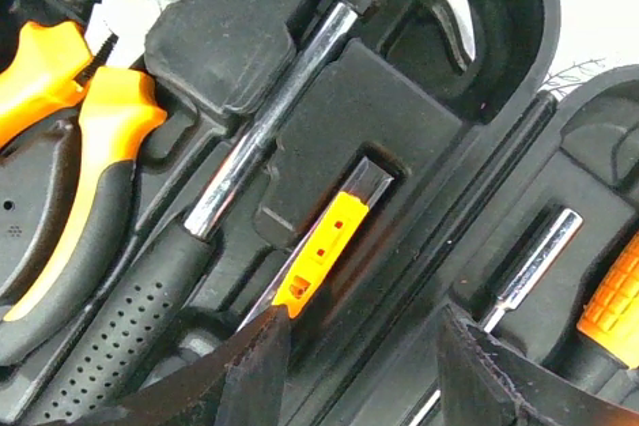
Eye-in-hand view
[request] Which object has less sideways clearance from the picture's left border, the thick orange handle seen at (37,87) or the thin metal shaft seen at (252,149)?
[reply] the thick orange handle
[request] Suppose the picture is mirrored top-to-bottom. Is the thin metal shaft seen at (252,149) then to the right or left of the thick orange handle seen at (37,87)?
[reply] right
